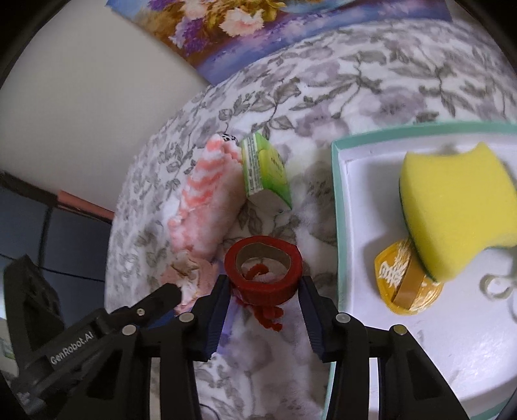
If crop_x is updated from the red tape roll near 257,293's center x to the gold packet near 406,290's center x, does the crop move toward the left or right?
Right.
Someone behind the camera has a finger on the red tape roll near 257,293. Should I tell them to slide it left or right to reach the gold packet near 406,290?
Right.
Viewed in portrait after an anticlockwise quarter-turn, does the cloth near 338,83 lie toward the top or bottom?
Top.
